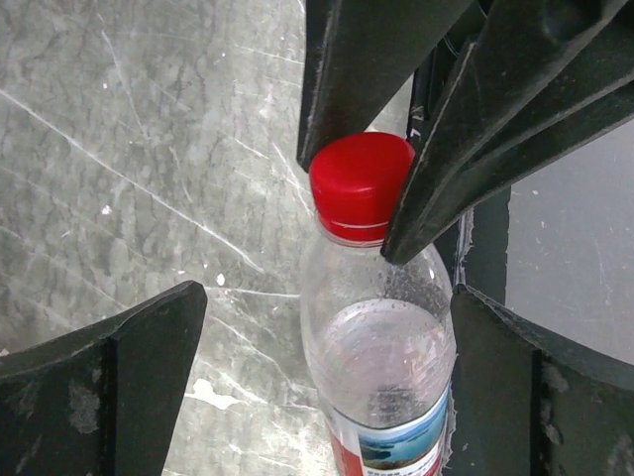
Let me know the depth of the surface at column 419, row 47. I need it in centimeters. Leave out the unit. 12
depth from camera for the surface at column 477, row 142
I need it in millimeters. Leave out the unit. 84
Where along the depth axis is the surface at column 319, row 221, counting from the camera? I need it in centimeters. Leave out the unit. 13
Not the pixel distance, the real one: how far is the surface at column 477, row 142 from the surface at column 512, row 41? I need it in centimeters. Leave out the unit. 2
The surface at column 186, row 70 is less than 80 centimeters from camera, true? yes
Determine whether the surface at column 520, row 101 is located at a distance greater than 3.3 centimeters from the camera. yes
